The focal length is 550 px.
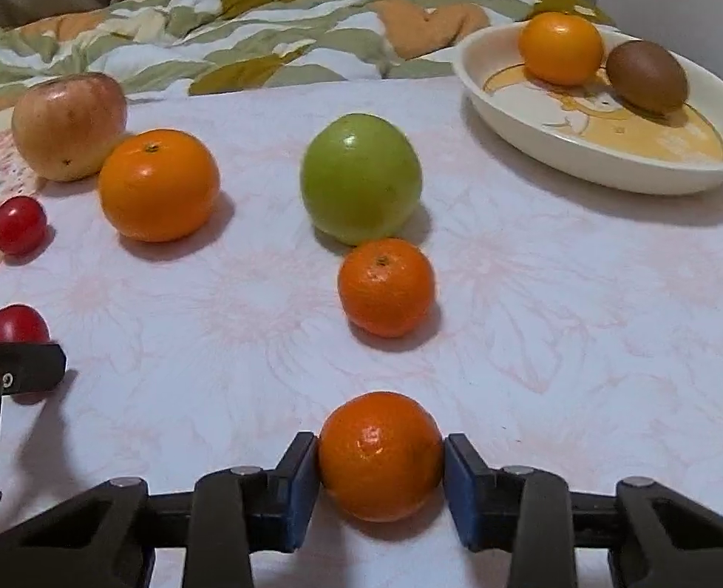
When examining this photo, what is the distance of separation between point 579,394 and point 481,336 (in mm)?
43

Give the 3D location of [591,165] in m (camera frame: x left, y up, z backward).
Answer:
(-0.109, 0.062, -0.242)

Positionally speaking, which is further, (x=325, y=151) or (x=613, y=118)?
(x=613, y=118)

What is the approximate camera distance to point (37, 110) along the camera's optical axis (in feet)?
0.828

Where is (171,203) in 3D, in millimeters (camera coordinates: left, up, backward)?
(82, 39, -228)

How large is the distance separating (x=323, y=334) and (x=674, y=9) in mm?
1117

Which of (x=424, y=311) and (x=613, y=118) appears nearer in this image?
(x=424, y=311)

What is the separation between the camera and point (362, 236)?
0.228 metres

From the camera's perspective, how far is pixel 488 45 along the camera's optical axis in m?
0.337

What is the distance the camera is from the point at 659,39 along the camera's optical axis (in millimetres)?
972

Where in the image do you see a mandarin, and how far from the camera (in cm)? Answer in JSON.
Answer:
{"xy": [381, 455], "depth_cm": 12.6}

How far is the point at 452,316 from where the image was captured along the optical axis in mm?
211

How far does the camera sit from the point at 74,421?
182mm

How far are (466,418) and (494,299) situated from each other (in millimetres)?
57

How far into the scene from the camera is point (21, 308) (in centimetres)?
19.0

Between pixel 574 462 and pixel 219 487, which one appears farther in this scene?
pixel 574 462

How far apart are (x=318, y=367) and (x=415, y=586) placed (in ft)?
0.280

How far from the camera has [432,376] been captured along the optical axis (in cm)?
19.3
